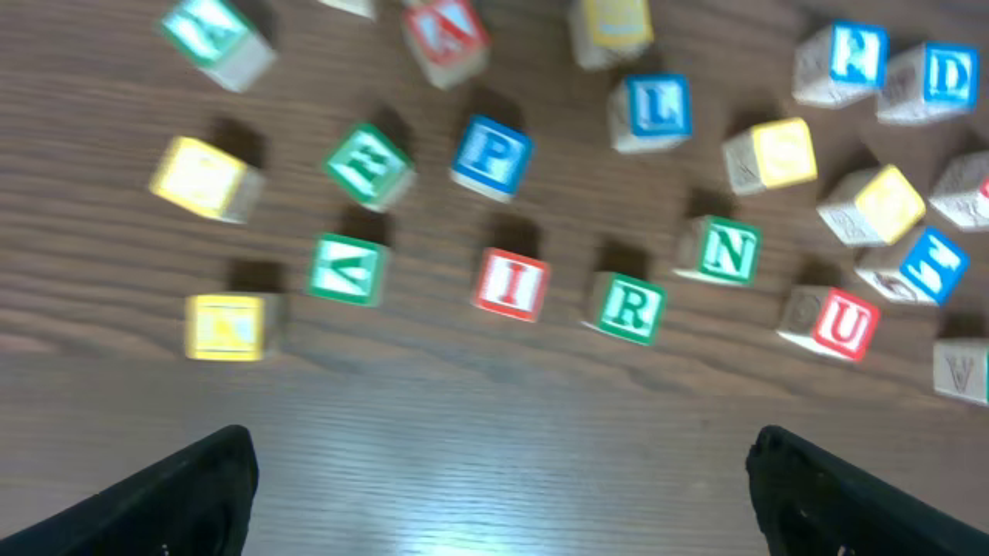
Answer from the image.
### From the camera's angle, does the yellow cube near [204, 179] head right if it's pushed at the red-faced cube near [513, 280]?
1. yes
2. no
1. yes

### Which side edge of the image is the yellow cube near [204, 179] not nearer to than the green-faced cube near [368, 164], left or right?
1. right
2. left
1. right

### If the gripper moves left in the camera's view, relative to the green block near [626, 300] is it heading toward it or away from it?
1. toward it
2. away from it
2. away from it

